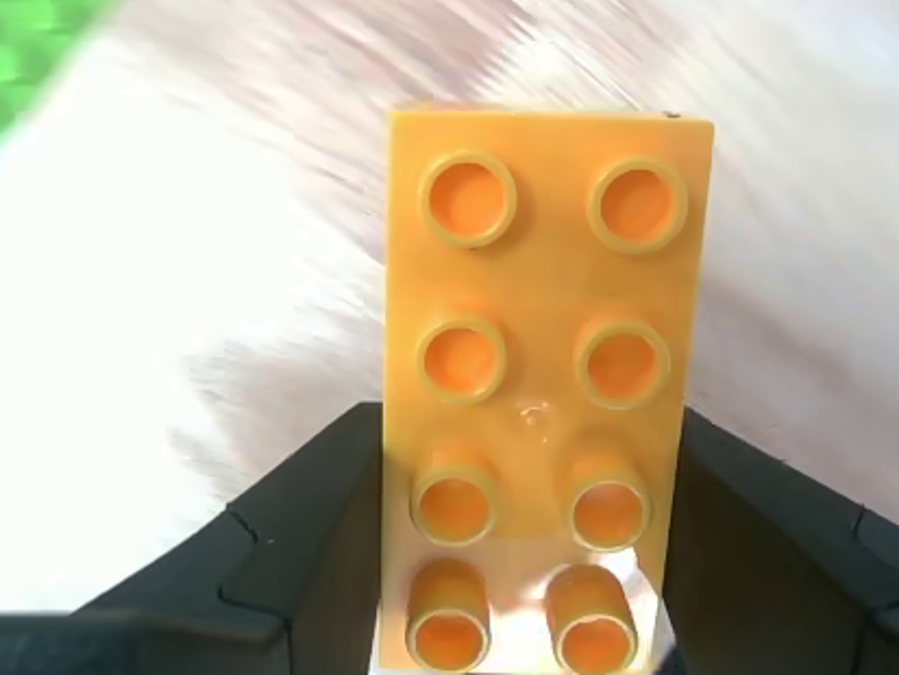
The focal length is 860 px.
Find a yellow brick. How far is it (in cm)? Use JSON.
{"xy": [536, 384], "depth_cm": 9.2}
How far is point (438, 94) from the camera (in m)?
0.231
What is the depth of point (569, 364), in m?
0.092
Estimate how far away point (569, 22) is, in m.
0.234
